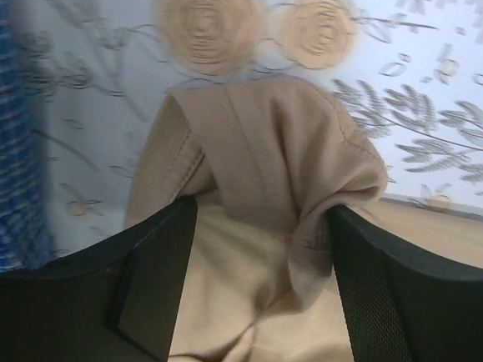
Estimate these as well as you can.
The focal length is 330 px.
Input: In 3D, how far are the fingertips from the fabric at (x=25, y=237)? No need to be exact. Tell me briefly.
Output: Around 4in to the fabric at (x=25, y=237).
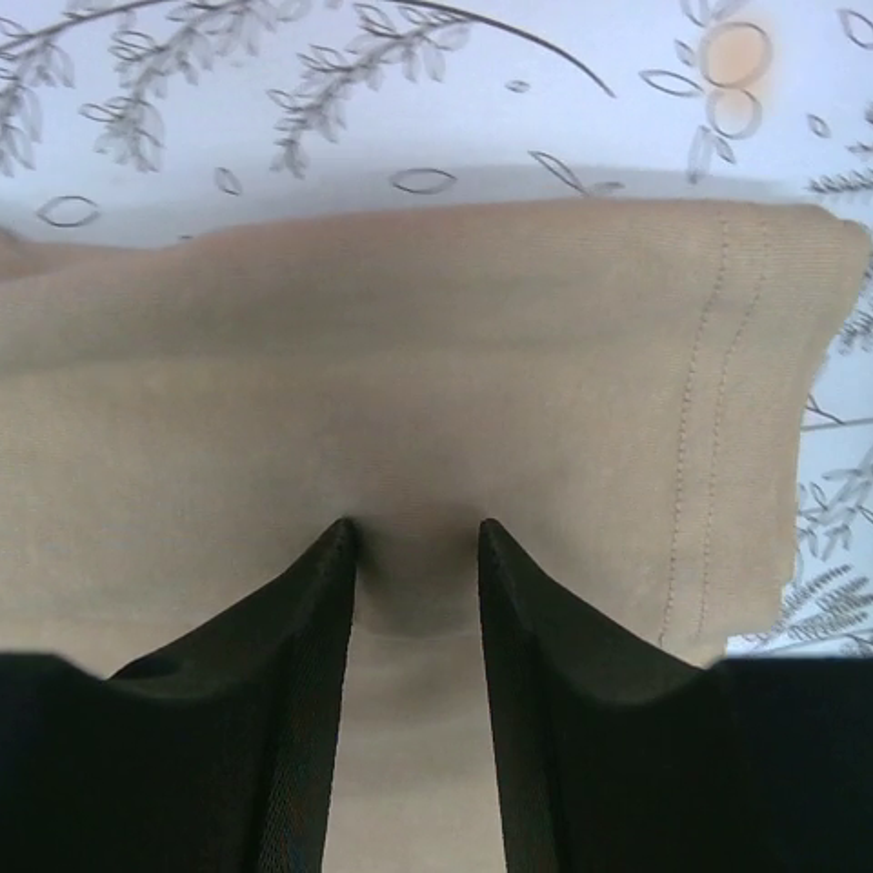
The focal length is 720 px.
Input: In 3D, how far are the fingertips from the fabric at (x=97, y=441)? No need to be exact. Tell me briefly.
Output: Around 3in to the fabric at (x=97, y=441).
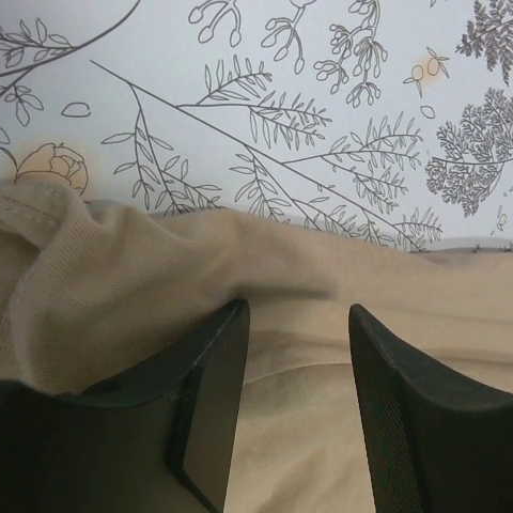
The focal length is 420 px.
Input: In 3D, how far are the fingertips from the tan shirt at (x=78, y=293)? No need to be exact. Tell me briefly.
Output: Around 3in to the tan shirt at (x=78, y=293).
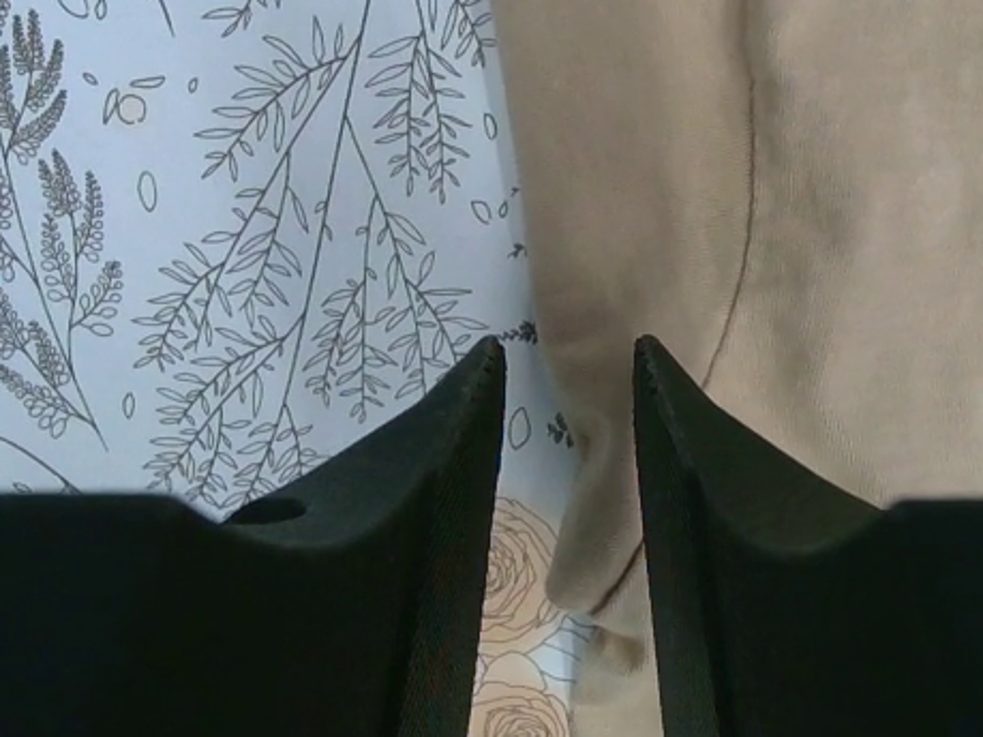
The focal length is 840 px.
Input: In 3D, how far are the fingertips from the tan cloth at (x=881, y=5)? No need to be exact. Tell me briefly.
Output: Around 3in to the tan cloth at (x=881, y=5).
